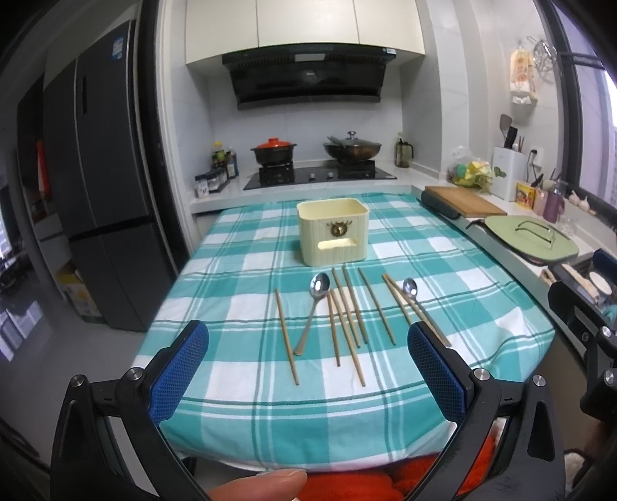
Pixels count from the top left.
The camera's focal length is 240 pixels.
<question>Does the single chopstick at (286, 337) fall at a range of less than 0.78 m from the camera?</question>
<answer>yes</answer>
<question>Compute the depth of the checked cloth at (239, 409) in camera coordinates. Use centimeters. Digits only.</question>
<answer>26.6</answer>
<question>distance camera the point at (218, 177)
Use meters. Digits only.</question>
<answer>1.090</answer>
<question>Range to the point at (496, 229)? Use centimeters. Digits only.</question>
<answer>50.9</answer>
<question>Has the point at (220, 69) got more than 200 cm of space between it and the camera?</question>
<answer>no</answer>
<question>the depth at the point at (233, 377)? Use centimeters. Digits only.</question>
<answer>31.6</answer>
